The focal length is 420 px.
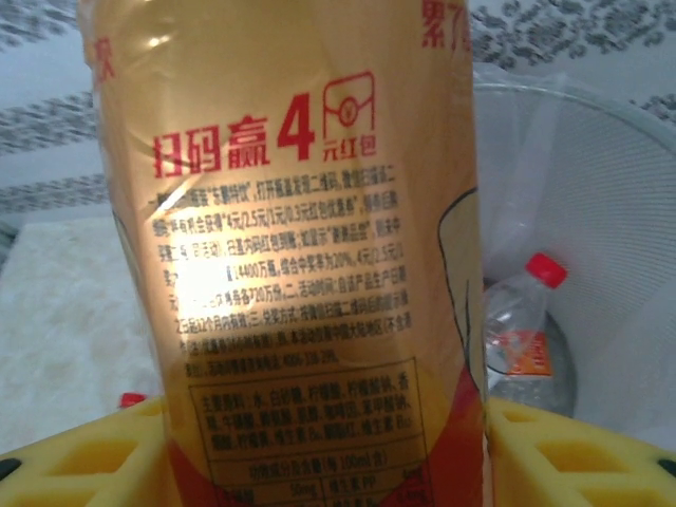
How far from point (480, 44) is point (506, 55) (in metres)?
0.029

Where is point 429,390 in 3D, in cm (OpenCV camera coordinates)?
(1.3, 1.9, 5.9)

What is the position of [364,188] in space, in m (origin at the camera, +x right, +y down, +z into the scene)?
(0.004, -0.009, 0.055)

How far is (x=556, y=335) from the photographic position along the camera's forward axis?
40.9 cm

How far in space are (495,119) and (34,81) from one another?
1.632 ft

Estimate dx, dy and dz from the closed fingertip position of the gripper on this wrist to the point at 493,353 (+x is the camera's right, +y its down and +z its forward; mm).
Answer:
(138, 49, 275)

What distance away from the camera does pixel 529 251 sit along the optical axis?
36.1 cm

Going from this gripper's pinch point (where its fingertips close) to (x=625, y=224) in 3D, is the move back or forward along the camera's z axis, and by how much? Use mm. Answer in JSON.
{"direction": "forward", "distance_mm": 160}

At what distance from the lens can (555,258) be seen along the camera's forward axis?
1.123 feet

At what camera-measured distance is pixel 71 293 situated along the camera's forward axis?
67.3cm

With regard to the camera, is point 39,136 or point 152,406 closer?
point 152,406

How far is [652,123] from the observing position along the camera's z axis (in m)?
0.215

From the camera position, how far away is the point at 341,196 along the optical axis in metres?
0.056

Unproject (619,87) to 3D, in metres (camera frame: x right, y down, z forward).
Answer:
(0.278, -0.169, 0.406)

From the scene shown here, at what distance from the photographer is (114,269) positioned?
668mm

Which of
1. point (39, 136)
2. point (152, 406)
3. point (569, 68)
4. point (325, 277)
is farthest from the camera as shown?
point (39, 136)

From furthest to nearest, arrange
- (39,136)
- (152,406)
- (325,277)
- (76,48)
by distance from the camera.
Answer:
1. (39,136)
2. (76,48)
3. (152,406)
4. (325,277)

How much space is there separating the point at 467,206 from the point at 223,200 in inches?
1.40

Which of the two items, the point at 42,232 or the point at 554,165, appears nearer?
the point at 554,165

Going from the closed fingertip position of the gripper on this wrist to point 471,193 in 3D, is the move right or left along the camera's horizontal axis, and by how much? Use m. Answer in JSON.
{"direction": "right", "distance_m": 0.020}

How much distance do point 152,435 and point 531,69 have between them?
1.463 ft

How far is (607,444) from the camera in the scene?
6.8 centimetres

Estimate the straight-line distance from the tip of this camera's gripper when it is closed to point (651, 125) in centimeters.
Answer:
22.9

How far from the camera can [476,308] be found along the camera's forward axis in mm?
65

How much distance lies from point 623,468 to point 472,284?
0.118ft
